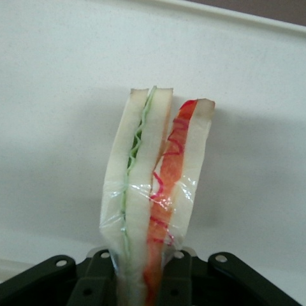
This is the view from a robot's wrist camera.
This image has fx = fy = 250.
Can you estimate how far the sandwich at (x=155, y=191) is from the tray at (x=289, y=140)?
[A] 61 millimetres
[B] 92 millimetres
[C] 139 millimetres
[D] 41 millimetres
[C]
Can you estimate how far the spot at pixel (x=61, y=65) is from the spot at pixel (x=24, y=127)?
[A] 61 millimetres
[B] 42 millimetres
[A]
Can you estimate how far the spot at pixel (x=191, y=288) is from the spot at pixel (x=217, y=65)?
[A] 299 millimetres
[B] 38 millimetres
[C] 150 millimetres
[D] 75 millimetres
[C]
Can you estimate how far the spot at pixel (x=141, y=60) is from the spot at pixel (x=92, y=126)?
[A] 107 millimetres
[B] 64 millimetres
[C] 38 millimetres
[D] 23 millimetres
[B]
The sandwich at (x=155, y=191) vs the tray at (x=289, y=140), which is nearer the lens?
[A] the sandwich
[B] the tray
[A]
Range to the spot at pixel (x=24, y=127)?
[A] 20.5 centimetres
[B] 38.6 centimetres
[A]
